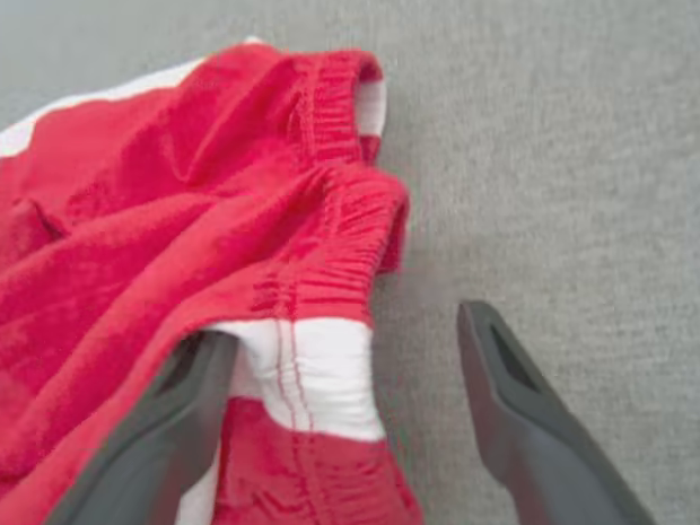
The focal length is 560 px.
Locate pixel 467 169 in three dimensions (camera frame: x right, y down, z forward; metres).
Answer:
(0.038, -0.030, 0.182)

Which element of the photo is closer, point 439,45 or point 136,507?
point 136,507

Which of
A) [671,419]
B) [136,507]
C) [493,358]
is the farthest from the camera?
[671,419]

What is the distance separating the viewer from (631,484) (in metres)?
0.13

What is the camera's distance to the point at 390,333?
0.561 ft

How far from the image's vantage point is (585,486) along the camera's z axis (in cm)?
7.1

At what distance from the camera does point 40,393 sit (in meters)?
0.17

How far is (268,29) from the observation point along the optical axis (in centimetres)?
26.1

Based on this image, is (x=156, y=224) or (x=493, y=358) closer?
(x=493, y=358)

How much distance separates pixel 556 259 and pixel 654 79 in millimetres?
63

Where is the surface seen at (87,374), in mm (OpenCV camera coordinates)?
(-73, 31, 152)

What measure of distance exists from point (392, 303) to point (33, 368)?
122 millimetres

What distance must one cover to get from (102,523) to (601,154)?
15.7 centimetres

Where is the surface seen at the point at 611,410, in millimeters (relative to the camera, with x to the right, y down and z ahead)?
(64, 37, 139)

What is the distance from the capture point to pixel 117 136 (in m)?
0.23

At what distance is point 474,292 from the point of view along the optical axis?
16.5cm

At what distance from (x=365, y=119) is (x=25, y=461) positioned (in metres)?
0.15

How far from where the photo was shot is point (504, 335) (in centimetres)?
9.7

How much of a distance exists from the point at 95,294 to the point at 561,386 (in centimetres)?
14.4

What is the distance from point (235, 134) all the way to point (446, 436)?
125 millimetres

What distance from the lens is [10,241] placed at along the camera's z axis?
208 mm

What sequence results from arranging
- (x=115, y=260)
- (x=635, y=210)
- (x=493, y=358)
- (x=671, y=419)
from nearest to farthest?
(x=493, y=358), (x=671, y=419), (x=635, y=210), (x=115, y=260)

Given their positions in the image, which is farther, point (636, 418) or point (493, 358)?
point (636, 418)
